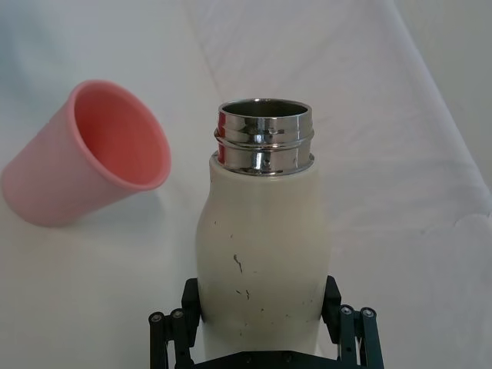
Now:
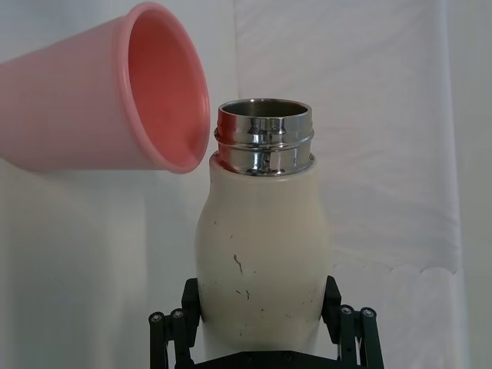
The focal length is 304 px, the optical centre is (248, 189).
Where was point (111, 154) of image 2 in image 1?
[93, 192]
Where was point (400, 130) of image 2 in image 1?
[381, 100]
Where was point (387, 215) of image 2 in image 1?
[399, 182]
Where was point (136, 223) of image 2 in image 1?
[155, 252]
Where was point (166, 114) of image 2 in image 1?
[137, 155]
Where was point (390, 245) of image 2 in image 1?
[413, 209]
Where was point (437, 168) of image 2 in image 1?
[429, 122]
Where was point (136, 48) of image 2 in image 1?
[98, 115]
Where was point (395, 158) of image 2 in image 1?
[386, 127]
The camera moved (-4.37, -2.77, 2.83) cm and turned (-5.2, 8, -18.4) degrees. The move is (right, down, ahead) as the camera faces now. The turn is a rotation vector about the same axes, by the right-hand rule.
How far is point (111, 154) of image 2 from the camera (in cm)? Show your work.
Match in image 1: (93, 192)
Lens distortion: small
Corrected for the turn = (93, 192) rotated by (5.2, -8, 18.4) degrees = (46, 103)
Shift in x = 46 - 111 = -65 px
Pixels from centre = 46 - 248 = -202 px
Depth = (focal length × move right - pixels from centre × move ahead) / shift = (304 × (-4.37) - (-202) × 2.83) / (-65) = (-1328.48 - (-571.66)) / (-65) = -756.82 / (-65) = 11.6 cm
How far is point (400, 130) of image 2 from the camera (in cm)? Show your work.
Match in image 1: (381, 100)
Lens distortion: small
Corrected for the turn = (381, 100) rotated by (5.2, -8, 18.4) degrees = (361, 115)
Shift in x = 361 - 400 = -39 px
Pixels from centre = 361 - 248 = 113 px
Depth = (focal length × move right - pixels from centre × move ahead) / shift = (304 × (-4.37) - 113 × 2.83) / (-39) = (-1328.48 - 319.79) / (-39) = -1648.27 / (-39) = 42.3 cm
